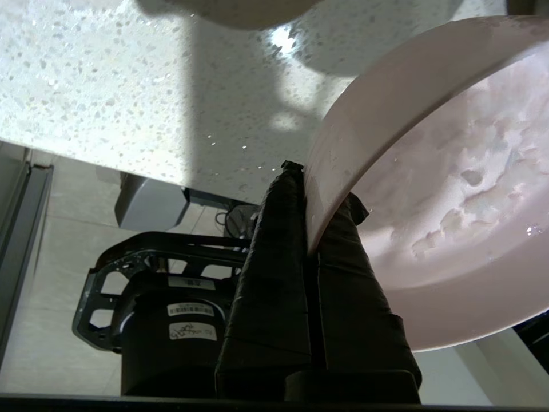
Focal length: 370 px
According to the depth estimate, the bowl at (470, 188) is 6.6 inches from the camera.
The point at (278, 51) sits 8.8 inches from the camera.
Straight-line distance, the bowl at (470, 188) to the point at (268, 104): 5.3 inches.
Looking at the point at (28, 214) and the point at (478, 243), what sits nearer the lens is the point at (478, 243).
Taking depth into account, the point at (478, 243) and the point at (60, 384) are 103.5 inches apart.
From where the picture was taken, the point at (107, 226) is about 57.5 inches away.
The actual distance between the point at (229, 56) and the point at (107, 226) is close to 55.5 inches.
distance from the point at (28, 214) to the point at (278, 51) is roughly 43.6 inches
